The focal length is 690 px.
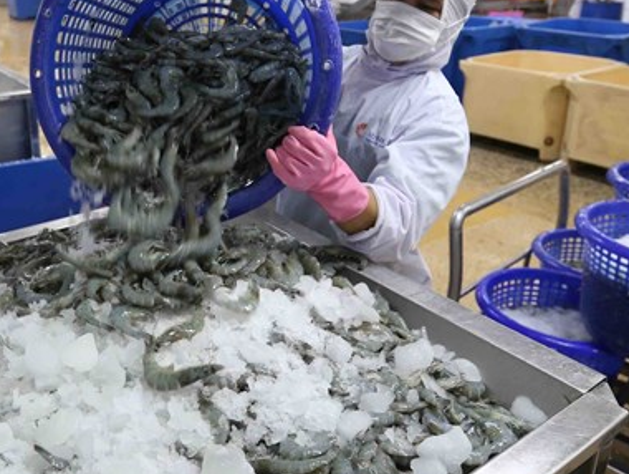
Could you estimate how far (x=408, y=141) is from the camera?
190 cm

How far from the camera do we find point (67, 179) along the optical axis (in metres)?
2.73

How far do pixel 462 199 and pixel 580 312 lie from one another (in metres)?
2.86

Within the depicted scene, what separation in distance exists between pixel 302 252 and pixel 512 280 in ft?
4.66

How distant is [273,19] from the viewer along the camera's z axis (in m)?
1.73

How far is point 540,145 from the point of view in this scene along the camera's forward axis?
6423 mm

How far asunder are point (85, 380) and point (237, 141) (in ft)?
2.27

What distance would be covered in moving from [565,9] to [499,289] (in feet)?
37.0

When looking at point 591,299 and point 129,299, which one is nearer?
point 129,299

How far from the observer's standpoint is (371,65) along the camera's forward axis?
2.17m

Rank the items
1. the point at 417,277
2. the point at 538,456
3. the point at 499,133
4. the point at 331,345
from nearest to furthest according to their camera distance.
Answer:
the point at 538,456
the point at 331,345
the point at 417,277
the point at 499,133

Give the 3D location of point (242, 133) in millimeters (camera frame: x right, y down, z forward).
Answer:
(-178, -255, 1680)

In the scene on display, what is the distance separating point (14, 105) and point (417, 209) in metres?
2.11

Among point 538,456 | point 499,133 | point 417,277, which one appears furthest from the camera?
point 499,133

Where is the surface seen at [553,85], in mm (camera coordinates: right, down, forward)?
(2104, -1341, 6185)

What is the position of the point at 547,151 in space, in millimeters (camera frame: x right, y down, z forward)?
(2134, -789, 6464)

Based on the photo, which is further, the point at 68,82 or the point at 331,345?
the point at 68,82

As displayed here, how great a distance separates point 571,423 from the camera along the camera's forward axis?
1222 millimetres

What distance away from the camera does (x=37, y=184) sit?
265cm

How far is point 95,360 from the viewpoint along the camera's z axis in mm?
1276

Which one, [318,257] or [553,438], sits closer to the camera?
[553,438]

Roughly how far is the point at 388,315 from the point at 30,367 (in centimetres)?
77

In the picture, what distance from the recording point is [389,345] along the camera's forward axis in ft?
4.88
